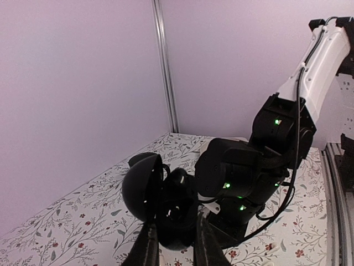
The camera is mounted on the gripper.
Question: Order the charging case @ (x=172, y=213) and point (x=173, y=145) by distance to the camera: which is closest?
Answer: The charging case @ (x=172, y=213).

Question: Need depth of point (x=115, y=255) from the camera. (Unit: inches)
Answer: 12 in.

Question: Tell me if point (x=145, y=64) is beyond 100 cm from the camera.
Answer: No.

